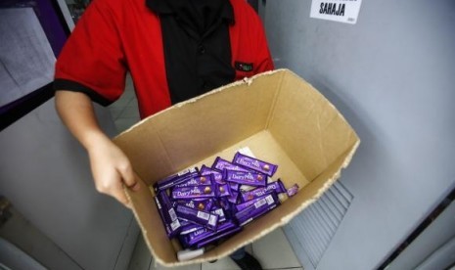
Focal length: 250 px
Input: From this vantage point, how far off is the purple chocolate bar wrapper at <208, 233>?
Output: about 567 mm
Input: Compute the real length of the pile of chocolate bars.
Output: about 355 mm
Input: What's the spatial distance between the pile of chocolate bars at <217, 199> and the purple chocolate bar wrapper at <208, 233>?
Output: about 102 mm
